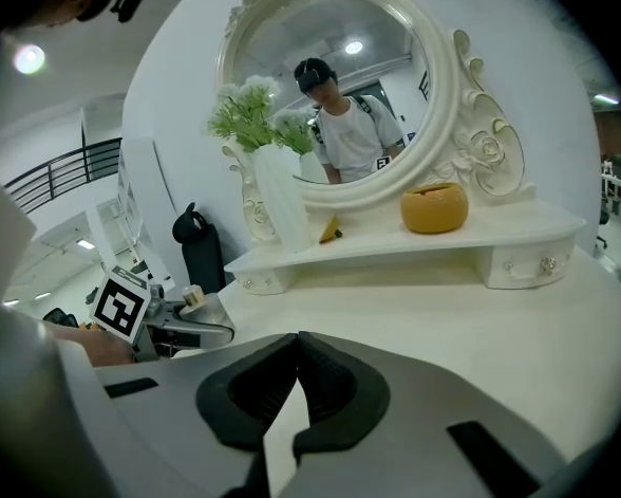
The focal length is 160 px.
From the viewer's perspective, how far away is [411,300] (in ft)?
0.706

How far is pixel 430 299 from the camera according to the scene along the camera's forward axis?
0.200 meters

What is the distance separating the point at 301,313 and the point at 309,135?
435mm

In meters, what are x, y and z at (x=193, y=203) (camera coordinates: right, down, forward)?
(-0.563, -0.225, 0.649)

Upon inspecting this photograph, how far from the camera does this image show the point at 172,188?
33.00 inches

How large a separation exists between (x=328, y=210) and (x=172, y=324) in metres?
0.326

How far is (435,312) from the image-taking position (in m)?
0.178

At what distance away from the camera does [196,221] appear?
2.467 ft

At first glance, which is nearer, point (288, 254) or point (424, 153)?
point (424, 153)

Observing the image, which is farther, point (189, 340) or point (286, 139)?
point (286, 139)

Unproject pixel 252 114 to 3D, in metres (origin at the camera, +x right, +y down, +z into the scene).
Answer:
(-0.102, -0.248, 0.233)

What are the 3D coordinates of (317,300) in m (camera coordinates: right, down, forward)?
(0.014, 0.100, 0.298)

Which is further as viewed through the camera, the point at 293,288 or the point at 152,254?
the point at 152,254

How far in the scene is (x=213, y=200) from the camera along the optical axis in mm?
661

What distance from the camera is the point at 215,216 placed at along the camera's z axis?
0.699m

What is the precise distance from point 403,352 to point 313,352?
0.139 meters

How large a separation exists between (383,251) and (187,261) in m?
1.042

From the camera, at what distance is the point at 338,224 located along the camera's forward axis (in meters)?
0.317

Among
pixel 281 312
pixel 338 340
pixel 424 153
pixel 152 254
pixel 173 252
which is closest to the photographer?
pixel 338 340

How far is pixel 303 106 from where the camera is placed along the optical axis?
0.331m

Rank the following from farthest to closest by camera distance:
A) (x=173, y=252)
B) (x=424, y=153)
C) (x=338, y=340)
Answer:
(x=173, y=252)
(x=424, y=153)
(x=338, y=340)

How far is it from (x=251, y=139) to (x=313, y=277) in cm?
32.1

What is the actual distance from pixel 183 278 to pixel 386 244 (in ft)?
3.974
